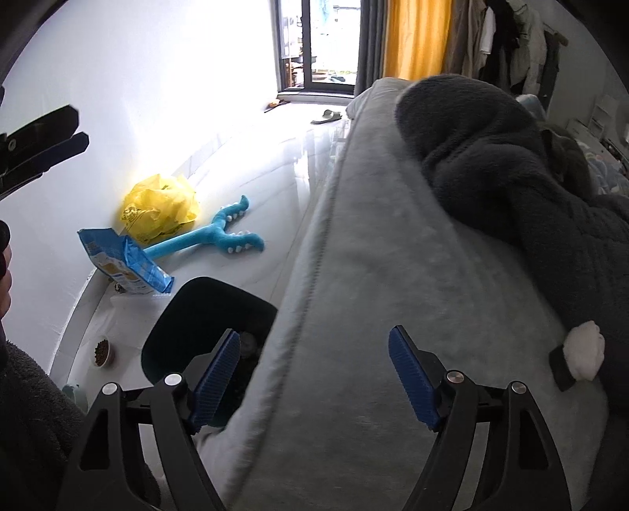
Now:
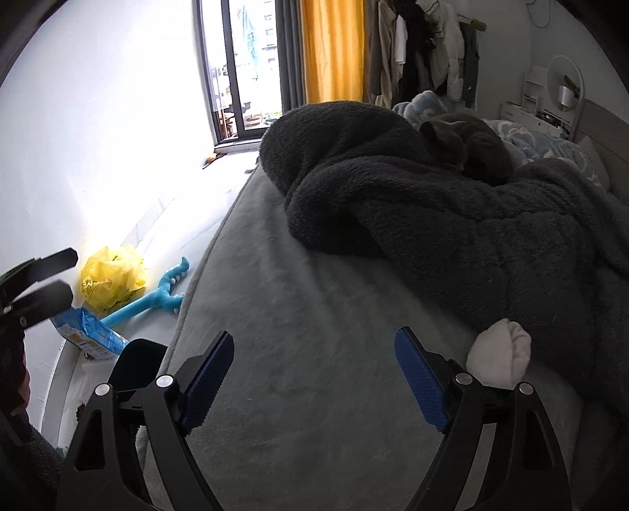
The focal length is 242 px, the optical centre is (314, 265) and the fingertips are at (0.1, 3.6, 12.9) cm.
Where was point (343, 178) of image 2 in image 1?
[515, 162]
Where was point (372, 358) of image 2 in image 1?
[511, 333]
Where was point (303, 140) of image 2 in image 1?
[462, 108]
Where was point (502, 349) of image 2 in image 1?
[591, 344]
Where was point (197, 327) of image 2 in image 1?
[346, 275]
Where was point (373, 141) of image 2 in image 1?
[518, 133]
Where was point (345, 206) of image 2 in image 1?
[508, 186]
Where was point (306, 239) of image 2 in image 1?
[453, 204]
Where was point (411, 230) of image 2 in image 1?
[555, 227]
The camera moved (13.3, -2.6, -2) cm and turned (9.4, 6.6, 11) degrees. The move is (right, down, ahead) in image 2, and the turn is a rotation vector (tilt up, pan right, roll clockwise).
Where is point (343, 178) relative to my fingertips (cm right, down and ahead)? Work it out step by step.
Same point in image 1: (515, 162)
Lens distortion: too large to triangulate
Depth by eye ≈ 22.4 cm
Right of the camera ≈ 2.8 cm
Down from the camera ≈ -8.4 cm
Offset = (right, down, depth) - fingertips = (2.8, -8.4, 22.4) - (0.1, 3.6, 12.9) = (2.7, -12.0, 9.5) cm
Between the fingers? no
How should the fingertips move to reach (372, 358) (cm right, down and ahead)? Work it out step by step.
Same point in image 1: (511, 333)
Lens distortion: too large to triangulate
Depth by eye ≈ 20.4 cm
Right of the camera ≈ 5.3 cm
Down from the camera ≈ 8.4 cm
Offset = (right, down, depth) - fingertips = (5.3, 8.4, 20.4) - (0.1, 3.6, 12.9) = (5.2, 4.8, 7.5) cm
Between the fingers? no
